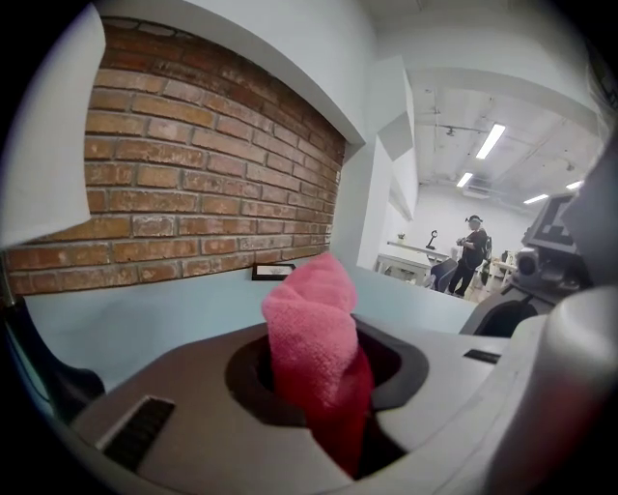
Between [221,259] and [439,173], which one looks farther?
[439,173]

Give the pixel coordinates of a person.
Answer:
(473,254)

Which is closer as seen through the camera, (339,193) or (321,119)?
(321,119)

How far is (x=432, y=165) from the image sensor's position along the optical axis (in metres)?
3.006

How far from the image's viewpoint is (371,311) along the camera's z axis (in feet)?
1.073

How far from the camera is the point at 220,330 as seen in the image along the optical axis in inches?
8.06

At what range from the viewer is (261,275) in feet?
1.347

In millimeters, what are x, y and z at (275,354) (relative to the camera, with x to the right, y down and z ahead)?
(-20, 56, 62)

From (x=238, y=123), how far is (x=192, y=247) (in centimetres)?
37.5

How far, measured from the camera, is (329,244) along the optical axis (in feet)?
2.747

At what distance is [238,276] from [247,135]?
0.423 m

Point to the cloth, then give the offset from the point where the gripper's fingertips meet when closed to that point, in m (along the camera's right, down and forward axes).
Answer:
(318, 341), offset (-0.007, -0.007, -0.048)

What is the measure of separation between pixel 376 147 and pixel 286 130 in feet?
1.555

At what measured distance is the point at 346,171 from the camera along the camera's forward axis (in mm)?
749

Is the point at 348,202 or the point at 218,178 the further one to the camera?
the point at 348,202

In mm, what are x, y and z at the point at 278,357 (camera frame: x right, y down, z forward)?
(-19, 58, 62)

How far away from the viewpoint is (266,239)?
506 millimetres

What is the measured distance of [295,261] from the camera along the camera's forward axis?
24.26 inches

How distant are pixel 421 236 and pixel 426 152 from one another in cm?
245.3
